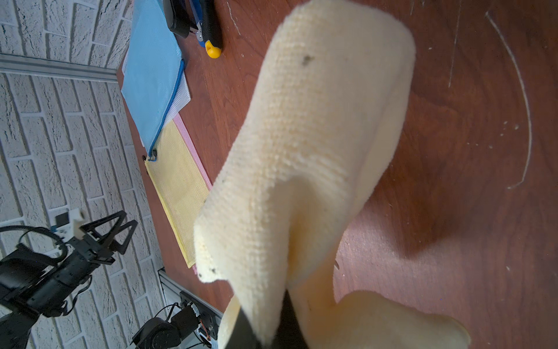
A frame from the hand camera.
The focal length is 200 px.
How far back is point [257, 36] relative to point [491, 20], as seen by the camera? About 0.125 meters.
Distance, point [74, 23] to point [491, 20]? Looks like 0.794 meters.
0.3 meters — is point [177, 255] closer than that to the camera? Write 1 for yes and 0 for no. 0
